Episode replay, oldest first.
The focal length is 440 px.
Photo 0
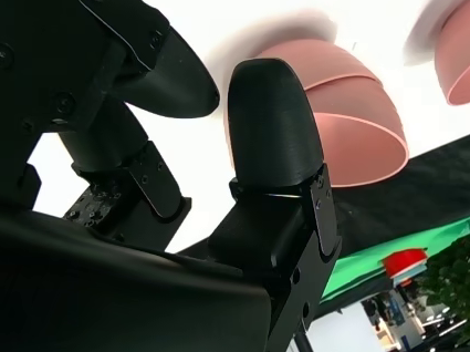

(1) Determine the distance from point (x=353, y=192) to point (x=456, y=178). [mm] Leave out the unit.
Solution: 252
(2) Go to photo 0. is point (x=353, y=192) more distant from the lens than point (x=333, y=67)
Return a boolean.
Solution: True
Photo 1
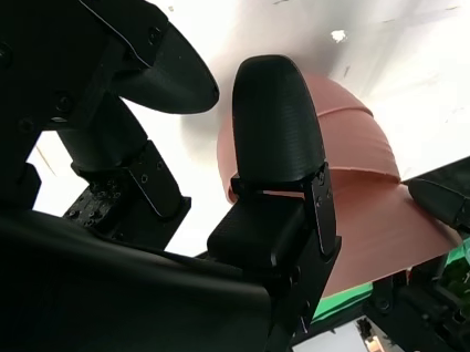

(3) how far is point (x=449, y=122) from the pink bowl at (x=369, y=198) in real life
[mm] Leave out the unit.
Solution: 361
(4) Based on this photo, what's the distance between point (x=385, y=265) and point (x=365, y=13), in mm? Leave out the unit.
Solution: 175
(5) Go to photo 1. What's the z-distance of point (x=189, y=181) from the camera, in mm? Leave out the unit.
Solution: 423
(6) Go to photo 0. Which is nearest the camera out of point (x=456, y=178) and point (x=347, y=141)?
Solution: point (x=347, y=141)
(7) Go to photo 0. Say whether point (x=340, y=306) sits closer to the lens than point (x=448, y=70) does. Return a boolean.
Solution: False
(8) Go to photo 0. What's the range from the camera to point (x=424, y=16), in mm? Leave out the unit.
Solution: 355
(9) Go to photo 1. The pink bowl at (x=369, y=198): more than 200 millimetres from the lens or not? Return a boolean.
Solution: True
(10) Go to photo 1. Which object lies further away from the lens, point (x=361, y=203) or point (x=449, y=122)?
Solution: point (x=449, y=122)
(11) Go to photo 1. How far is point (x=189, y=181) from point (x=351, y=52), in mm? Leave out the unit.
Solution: 189
